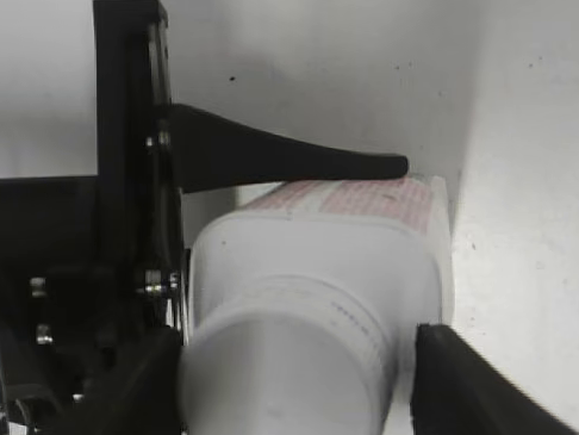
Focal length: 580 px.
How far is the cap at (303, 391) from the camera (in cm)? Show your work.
True span ≈ 3.5 cm
Edge pixels: (181, 361), (386, 412)
Span in pixels = sqrt((386 - 181)^2 + (412 - 361)^2) = 211 px
Depth = focal length * true span / span in pixels = 580 * 3.5 / 211 = 9.6 cm
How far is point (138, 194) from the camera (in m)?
0.162
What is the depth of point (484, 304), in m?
0.213
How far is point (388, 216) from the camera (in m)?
0.118
